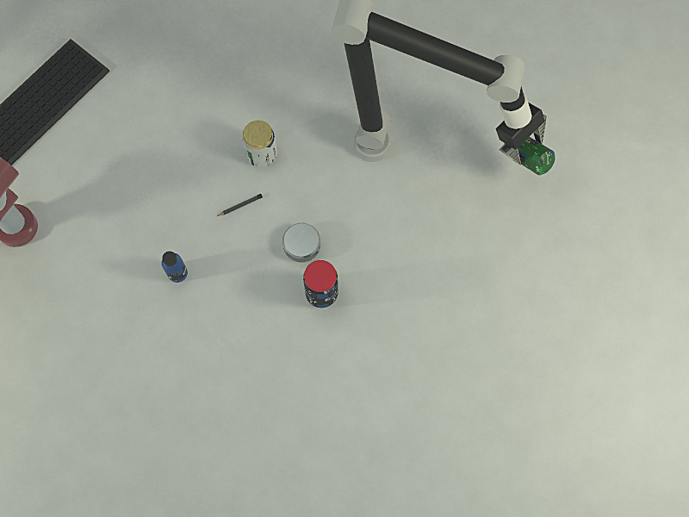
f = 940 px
### What is the distance between the pencil at (240, 204) and the jar at (259, 143), measured point to point?
[1] 0.15 metres [2] 0.08 metres
[1] 0.15 metres

### What is the distance between point (387, 152) and the keyboard at (46, 98), measured point to point?
[1] 0.82 metres [2] 0.37 metres [3] 0.08 metres [4] 0.17 metres
[1] 0.82 metres

### What is the distance between point (369, 115) and point (665, 157), measured point to point?
[1] 0.37 metres [2] 0.72 metres [3] 0.19 metres
[2] 0.72 metres

